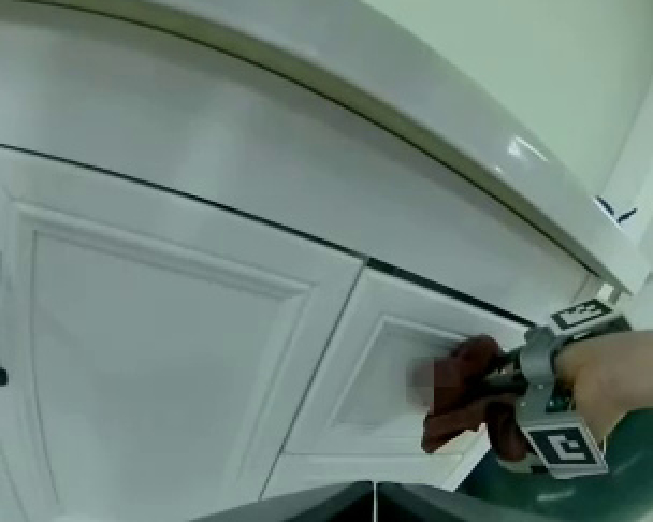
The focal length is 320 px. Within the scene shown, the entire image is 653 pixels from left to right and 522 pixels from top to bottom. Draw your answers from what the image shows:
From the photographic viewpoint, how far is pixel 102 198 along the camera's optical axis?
0.19 meters

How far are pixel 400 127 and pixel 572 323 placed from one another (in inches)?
8.60

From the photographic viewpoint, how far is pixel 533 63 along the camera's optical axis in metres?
0.84

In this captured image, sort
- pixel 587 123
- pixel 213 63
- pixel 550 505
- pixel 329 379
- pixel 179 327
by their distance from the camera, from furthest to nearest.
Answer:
pixel 587 123 → pixel 550 505 → pixel 329 379 → pixel 179 327 → pixel 213 63

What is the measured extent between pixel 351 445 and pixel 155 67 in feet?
1.22

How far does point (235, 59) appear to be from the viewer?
0.620 feet

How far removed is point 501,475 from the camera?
2.203ft

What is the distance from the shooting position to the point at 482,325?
30.5 cm

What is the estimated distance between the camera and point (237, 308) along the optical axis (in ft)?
0.78

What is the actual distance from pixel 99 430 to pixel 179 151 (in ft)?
0.81

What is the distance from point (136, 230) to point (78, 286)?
6.1 cm

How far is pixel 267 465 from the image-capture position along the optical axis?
29.7cm

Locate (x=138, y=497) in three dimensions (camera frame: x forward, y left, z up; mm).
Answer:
(271, 215, -244)

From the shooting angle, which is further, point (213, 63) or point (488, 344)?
point (488, 344)

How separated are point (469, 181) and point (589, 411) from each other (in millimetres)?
201

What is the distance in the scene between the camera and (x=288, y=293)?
24.4 cm

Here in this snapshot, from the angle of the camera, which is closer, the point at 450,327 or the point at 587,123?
the point at 450,327

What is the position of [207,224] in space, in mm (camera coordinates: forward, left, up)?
(215, 79, 26)

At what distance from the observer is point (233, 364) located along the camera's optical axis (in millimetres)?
251

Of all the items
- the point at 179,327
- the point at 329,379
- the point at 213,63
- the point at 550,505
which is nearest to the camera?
the point at 213,63

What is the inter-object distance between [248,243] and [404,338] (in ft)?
0.53

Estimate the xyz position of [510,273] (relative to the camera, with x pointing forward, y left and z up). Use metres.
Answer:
(0.291, -0.180, -0.007)

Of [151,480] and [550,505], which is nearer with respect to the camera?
[151,480]
